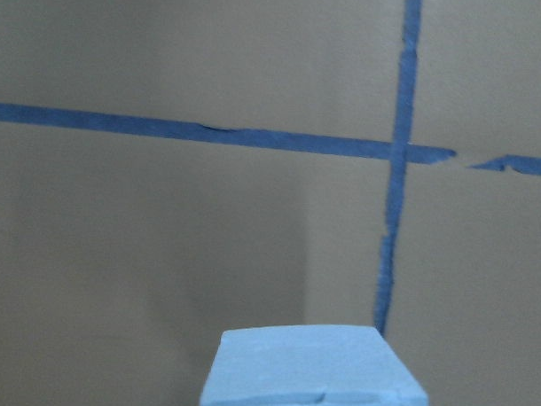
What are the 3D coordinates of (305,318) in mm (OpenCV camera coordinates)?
(19, 61, 219)

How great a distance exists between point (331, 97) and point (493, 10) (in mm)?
103

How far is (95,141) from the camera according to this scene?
0.726ft

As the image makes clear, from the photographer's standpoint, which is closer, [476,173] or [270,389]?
[270,389]

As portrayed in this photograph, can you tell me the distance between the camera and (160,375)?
0.712 feet

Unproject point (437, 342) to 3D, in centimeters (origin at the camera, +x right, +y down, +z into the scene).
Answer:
(8.9, 7.5, 21.9)

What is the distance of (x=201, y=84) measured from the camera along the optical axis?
8.77 inches

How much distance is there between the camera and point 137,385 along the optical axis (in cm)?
21.7

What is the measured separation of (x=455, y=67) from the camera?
0.225 meters

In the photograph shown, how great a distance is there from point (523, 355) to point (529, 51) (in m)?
0.166

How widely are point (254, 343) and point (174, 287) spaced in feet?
0.266

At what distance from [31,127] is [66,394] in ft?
0.467

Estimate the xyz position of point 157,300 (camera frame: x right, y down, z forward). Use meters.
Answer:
(-0.060, 0.052, 0.219)

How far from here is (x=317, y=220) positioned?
221 millimetres

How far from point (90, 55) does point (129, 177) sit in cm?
6.9

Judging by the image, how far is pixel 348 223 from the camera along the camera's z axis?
0.725 feet

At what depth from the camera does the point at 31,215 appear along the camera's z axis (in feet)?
0.719

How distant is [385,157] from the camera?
0.730 ft

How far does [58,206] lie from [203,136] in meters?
0.085

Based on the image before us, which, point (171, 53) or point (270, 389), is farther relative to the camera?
point (171, 53)

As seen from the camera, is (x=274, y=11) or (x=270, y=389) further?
(x=274, y=11)
